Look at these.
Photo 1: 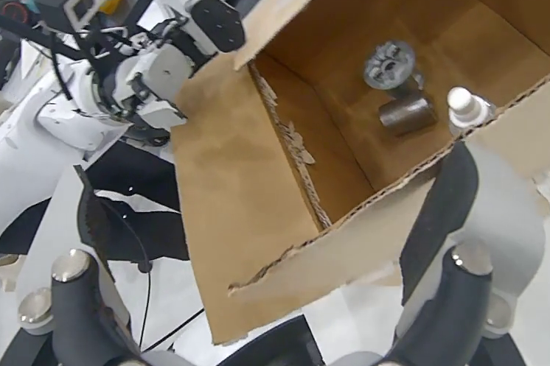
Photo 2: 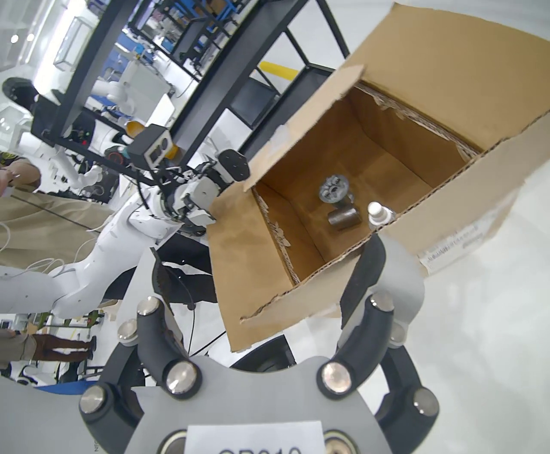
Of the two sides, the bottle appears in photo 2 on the right.
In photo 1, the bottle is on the right.
